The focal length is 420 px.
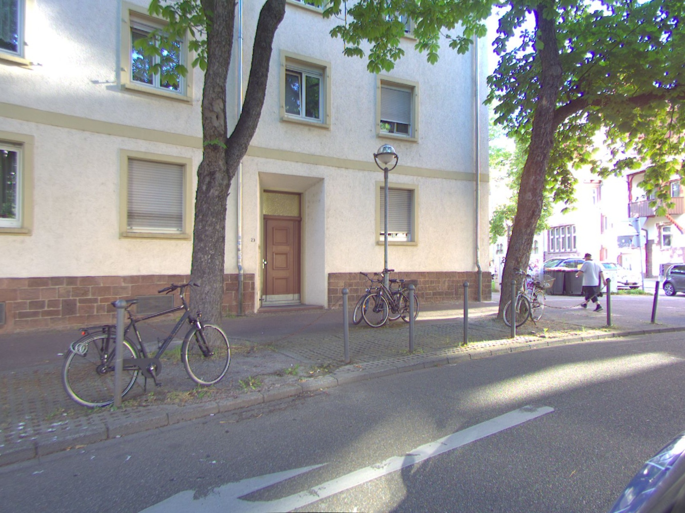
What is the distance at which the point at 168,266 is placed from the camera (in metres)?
9.14

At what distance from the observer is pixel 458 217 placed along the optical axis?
13522 mm

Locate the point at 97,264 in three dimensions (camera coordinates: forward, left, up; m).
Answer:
(8.27, 4.92, -0.16)

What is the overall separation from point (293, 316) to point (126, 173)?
15.4 feet

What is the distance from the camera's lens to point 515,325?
8.09m

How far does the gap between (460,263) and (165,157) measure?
9.08m

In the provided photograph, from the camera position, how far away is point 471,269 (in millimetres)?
13706

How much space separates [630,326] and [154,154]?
422 inches

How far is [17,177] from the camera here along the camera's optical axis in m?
7.57

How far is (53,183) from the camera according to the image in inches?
307

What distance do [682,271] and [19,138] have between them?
2559 centimetres

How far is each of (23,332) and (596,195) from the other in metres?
46.8

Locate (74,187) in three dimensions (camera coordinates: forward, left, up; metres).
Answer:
(8.02, 5.25, 1.31)

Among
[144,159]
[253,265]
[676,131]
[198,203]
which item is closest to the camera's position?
[198,203]

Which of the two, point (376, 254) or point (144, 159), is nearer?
point (144, 159)

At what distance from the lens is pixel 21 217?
24.9 feet

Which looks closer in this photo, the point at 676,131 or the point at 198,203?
the point at 198,203

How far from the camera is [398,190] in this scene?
504 inches

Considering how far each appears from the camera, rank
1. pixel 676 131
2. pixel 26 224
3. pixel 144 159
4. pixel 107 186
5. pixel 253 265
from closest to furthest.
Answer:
1. pixel 26 224
2. pixel 107 186
3. pixel 144 159
4. pixel 253 265
5. pixel 676 131

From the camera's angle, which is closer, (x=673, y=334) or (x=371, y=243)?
(x=673, y=334)

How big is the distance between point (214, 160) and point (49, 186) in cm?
414

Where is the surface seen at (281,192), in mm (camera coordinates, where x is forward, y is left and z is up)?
(11626, 1687, 1715)

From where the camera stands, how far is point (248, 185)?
10281 millimetres
